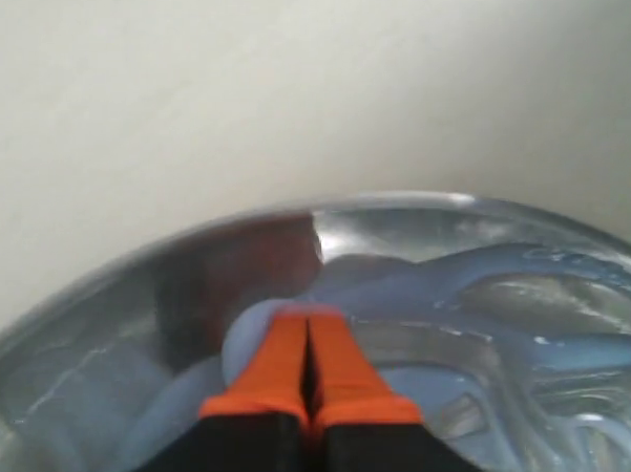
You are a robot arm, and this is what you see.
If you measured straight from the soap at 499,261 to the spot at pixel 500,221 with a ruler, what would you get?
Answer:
The segment joining the soap at 499,261 and the spot at pixel 500,221 has a length of 1.0 cm.
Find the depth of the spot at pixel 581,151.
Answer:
The range from the camera to the spot at pixel 581,151 is 13.3 cm.
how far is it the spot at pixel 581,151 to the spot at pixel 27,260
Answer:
The spot at pixel 581,151 and the spot at pixel 27,260 sit about 13.4 cm from each other.
